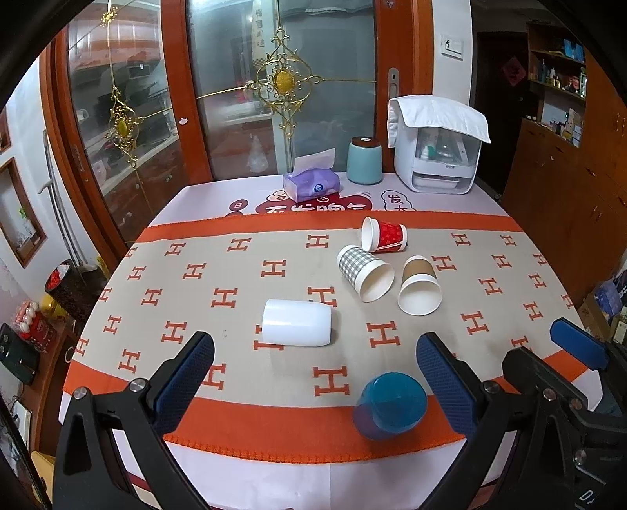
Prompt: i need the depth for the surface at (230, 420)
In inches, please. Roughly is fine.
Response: 10 inches.

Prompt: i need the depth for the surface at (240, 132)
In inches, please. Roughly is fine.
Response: 28 inches.

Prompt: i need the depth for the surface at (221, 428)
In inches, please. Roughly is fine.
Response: 10 inches.

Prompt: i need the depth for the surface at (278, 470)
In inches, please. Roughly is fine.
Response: 8 inches.

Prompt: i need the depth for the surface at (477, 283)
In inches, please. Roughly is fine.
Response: 16 inches.

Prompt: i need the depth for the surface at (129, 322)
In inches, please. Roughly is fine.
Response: 14 inches.

